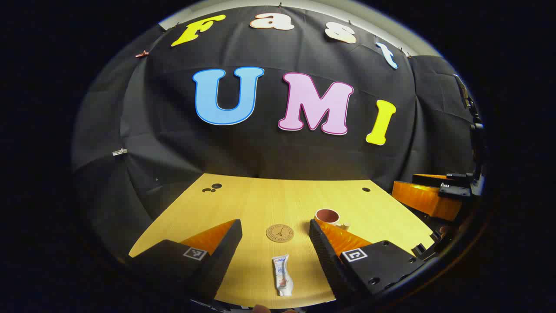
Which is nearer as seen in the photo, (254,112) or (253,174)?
(254,112)

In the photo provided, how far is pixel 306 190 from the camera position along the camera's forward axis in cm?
69.2

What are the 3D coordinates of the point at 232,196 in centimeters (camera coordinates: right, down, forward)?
(-20.0, 17.1, 56.4)

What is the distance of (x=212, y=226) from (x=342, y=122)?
29.81 inches

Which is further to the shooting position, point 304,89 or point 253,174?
point 253,174

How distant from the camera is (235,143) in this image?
66.6cm

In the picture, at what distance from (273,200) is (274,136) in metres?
0.334

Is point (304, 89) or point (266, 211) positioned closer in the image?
point (266, 211)

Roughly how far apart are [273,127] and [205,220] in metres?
0.528

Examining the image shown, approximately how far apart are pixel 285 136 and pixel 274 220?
431 millimetres

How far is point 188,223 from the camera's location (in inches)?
13.73

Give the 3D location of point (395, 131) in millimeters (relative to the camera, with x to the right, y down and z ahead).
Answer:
(743, -212, 631)

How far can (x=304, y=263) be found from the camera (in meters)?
0.268

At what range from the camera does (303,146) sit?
0.689 m

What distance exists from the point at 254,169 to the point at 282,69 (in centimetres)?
60.5

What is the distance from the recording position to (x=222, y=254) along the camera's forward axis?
7.7cm

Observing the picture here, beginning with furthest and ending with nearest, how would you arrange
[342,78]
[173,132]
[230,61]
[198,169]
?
[198,169]
[173,132]
[342,78]
[230,61]

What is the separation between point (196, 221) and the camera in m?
0.366

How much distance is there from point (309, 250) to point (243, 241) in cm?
19.2

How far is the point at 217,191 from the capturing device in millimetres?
580

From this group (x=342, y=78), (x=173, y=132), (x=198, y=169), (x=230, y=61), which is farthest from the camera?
(x=198, y=169)

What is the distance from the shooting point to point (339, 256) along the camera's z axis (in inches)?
2.71

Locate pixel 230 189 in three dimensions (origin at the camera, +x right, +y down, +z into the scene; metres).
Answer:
(-0.227, 0.150, 0.615)
